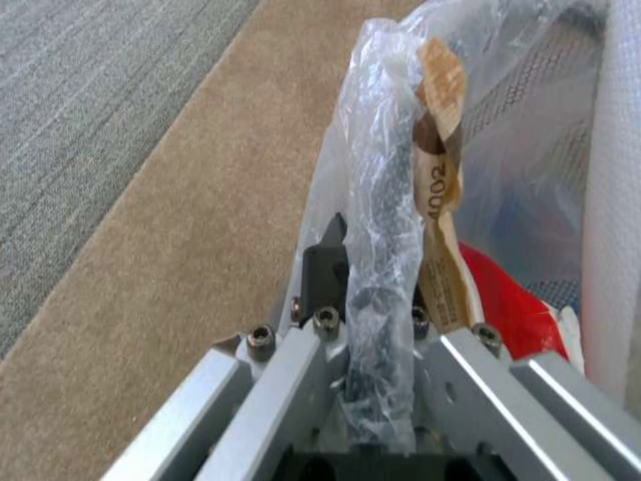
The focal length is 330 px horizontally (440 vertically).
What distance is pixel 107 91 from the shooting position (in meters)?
0.533

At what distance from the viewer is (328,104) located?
0.584m

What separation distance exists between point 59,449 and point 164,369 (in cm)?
10.8

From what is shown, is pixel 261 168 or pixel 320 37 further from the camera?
pixel 320 37

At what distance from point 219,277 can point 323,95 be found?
0.323 m

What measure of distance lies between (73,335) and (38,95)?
335mm

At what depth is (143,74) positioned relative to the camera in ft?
1.838

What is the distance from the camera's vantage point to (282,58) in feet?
2.047

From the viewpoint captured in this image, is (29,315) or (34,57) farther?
(34,57)

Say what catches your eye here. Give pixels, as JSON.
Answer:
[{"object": "brown paper strip", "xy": [437, 201]}]

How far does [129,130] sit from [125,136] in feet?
0.035

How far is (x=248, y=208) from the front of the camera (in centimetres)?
47.0

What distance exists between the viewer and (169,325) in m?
0.388

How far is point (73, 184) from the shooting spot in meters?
0.451

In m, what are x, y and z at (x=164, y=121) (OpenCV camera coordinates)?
(-0.249, -0.147, 0.520)

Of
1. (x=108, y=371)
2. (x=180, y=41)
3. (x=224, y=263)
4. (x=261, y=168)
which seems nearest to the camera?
(x=108, y=371)

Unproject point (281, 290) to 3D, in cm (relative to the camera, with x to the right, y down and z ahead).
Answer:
(-5.0, 4.7, 42.4)

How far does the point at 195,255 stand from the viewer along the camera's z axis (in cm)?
42.9
